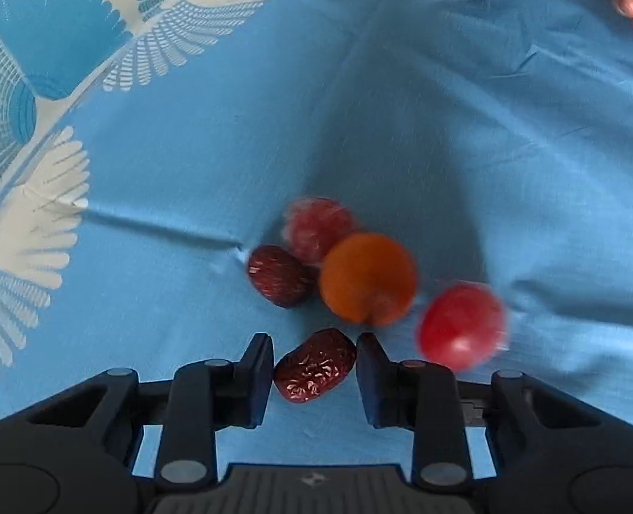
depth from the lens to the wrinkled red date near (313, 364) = 139 millimeters
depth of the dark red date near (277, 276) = 174 millimeters
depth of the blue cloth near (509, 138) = 187 millimeters
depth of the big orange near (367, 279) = 147 millimeters
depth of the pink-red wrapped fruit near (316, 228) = 173 millimeters
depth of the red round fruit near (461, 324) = 135 millimeters
